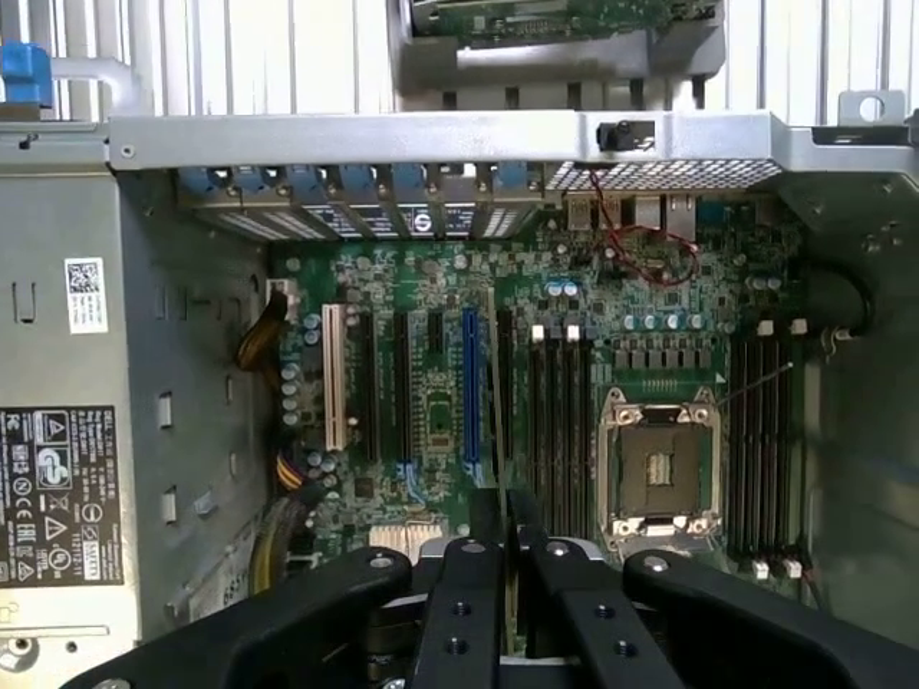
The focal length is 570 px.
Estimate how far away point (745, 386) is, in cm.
31.6
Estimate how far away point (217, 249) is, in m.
0.273
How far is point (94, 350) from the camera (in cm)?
19.4
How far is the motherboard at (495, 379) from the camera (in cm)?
34.8
